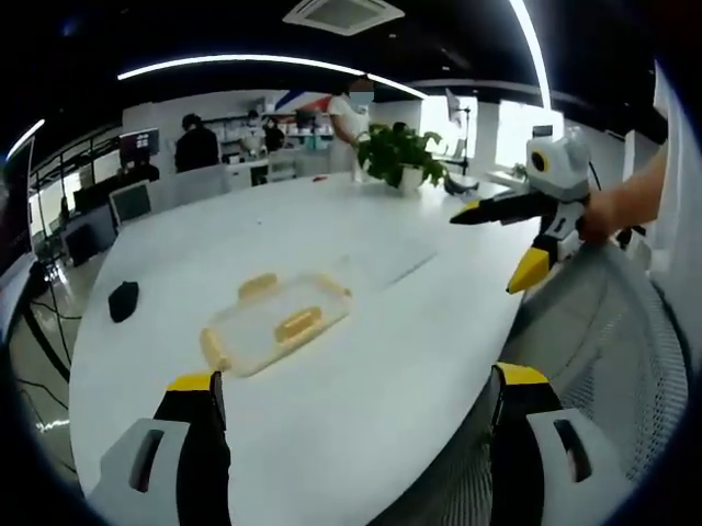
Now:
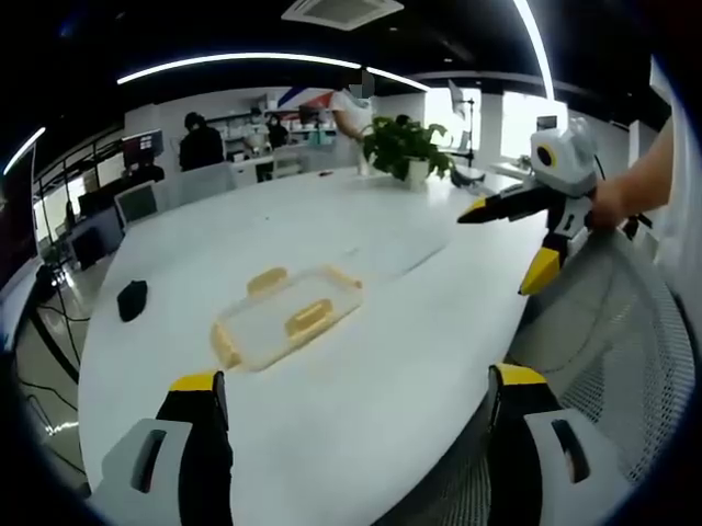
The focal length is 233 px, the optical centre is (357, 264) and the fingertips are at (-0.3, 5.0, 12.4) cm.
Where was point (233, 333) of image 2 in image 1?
[223, 338]
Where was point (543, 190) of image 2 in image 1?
[536, 195]
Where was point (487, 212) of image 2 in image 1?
[480, 214]
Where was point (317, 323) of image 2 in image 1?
[306, 331]
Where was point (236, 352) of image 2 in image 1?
[225, 357]
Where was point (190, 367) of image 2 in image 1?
[183, 369]
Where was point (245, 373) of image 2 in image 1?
[235, 378]
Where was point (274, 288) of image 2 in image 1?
[264, 294]
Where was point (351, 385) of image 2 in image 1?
[340, 391]
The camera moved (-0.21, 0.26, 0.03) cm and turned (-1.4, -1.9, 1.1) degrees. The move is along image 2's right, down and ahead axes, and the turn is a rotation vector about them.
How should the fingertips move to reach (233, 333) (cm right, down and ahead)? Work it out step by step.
Match in image 1: (223, 338)
Lens distortion: too large to triangulate
Estimated depth ≈ 24.3 cm
Right of the camera ≈ -14.8 cm
Down from the camera ≈ 8.3 cm
Offset = (right, down, depth) − fingertips = (-14.8, 8.3, 24.3) − (-0.3, 5.0, 12.4) = (-14.5, 3.3, 11.9) cm
Between the fingers? no
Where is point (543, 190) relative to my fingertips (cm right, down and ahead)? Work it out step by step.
Match in image 1: (536, 195)
Lens distortion: too large to triangulate
Estimated depth ≈ 19.7 cm
Right of the camera ≈ 21.8 cm
Down from the camera ≈ -8.7 cm
Offset = (right, down, depth) − fingertips = (21.8, -8.7, 19.7) − (-0.3, 5.0, 12.4) = (22.1, -13.7, 7.3) cm
Between the fingers? no
